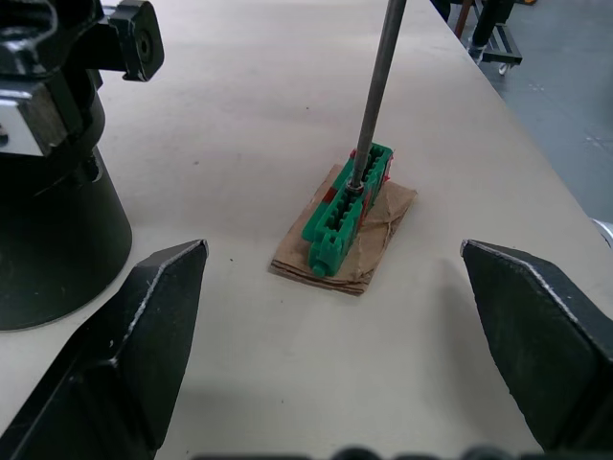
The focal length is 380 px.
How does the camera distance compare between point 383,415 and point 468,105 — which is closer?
point 383,415

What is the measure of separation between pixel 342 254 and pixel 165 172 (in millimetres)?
72

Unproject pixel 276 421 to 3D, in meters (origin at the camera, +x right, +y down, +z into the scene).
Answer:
(-0.006, 0.042, 0.079)

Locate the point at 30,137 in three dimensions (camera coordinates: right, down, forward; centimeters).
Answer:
(-4.4, -1.5, 5.9)

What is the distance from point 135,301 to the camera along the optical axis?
0.210 ft

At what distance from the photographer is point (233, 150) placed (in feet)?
0.462

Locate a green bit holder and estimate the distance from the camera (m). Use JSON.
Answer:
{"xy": [347, 205], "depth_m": 0.103}

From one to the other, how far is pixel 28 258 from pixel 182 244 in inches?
1.29

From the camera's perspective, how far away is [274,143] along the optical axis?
0.473ft

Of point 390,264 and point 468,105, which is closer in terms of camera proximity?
point 390,264

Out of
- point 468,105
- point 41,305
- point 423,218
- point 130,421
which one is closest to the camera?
point 130,421

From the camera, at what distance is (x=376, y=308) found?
99 millimetres

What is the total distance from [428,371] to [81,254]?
89 millimetres

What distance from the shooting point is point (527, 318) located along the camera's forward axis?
7.1 centimetres

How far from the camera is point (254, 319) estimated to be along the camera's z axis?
9.5 cm

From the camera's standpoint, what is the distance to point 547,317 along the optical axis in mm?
66

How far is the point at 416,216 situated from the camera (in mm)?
120

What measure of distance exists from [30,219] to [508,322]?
102 mm
